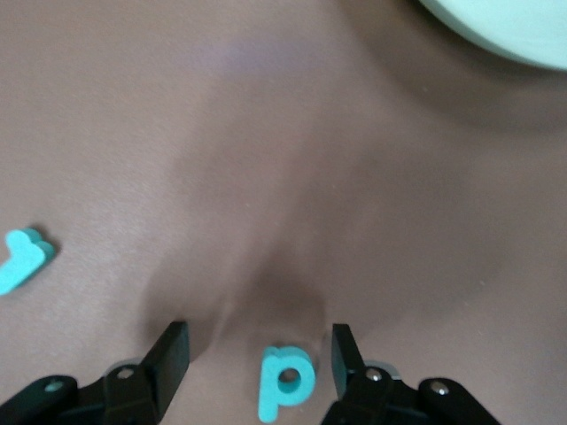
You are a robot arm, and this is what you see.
Relative to the camera, the surface at [342, 156] sits at a depth of 153 mm.
Along the camera's viewing axis, the surface at [446, 201] is 160 mm out.
Comparing how far the surface at [123, 54] and the surface at [363, 404] are from the camera, the farther is the surface at [123, 54].
The surface at [93, 370] sits 149 mm from the camera.
The surface at [336, 258] appears at a camera distance of 157 mm.
As far as I can tell, the surface at [319, 302] is 158 mm from the camera.
